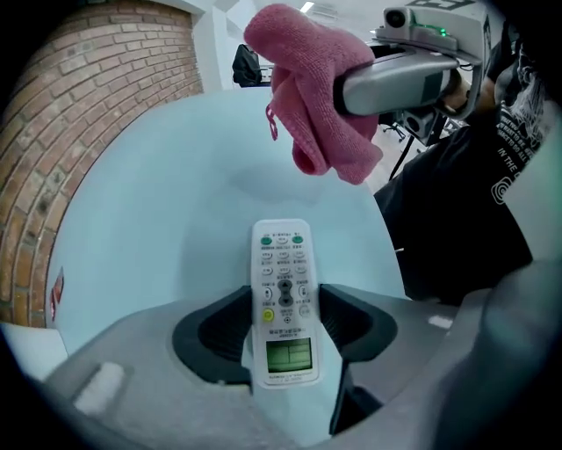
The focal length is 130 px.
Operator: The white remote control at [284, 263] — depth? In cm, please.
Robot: 9.5
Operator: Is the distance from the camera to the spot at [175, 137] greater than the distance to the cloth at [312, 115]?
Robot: Yes.
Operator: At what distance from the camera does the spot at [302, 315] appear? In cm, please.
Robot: 7.9
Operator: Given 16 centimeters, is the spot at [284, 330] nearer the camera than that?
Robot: Yes.
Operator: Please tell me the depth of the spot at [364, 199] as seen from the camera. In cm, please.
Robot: 15.6
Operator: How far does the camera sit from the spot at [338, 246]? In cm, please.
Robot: 12.5
